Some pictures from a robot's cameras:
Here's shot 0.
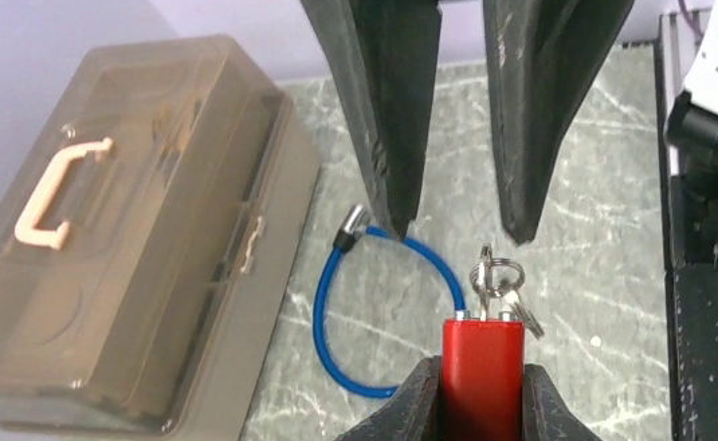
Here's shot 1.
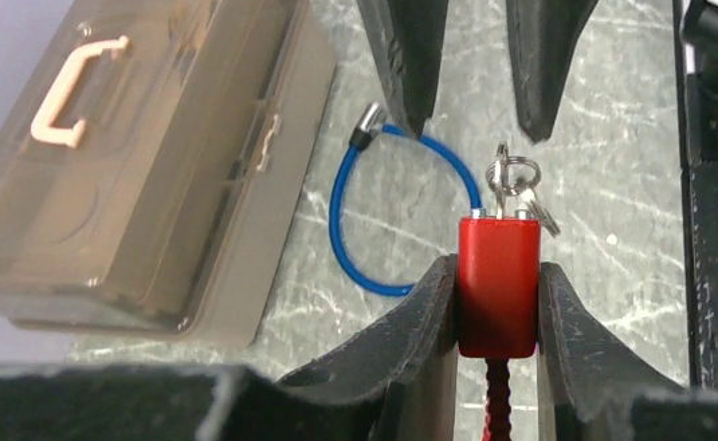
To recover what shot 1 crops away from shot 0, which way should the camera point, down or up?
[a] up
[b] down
[a] up
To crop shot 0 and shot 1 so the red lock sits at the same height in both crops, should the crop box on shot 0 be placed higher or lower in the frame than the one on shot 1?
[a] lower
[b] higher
[a] lower
